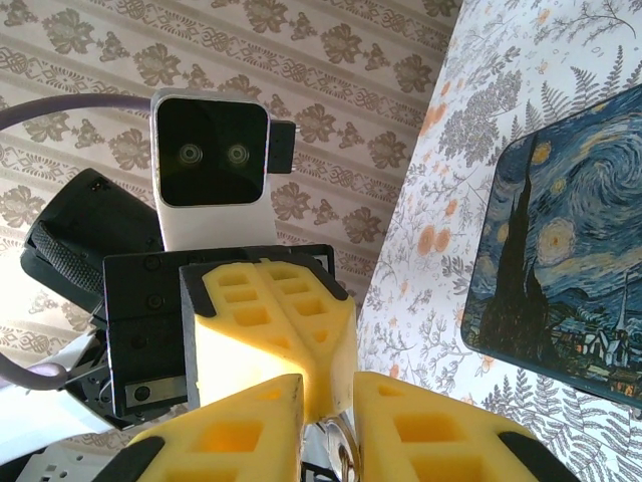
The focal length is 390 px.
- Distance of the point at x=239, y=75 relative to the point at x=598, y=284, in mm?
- 626 millimetres.
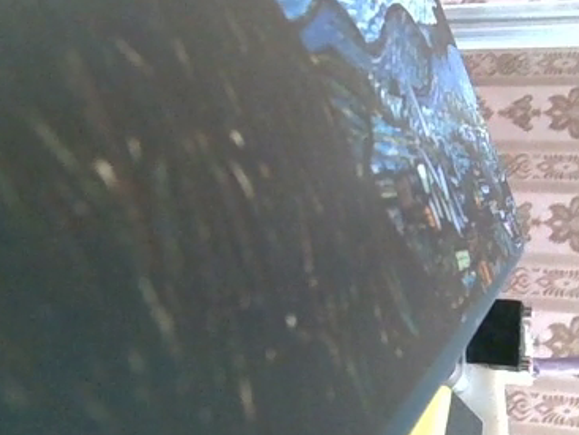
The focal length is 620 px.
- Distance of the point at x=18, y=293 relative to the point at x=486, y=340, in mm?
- 181 millimetres.
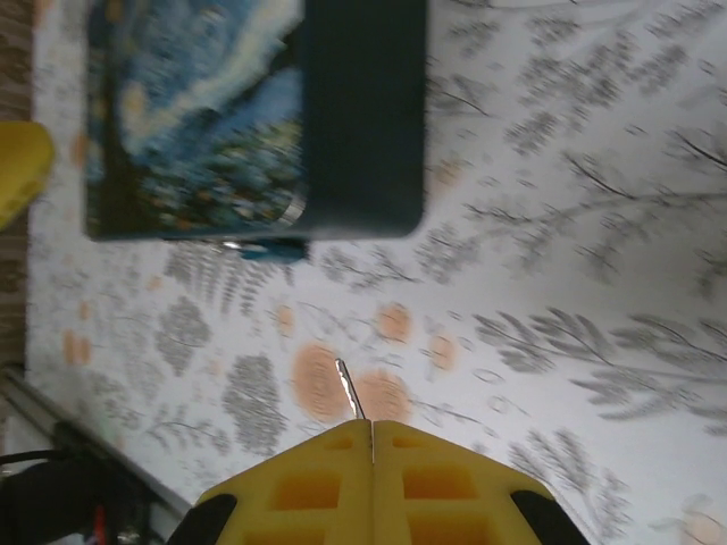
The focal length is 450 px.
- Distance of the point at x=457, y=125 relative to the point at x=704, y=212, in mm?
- 92 millimetres.
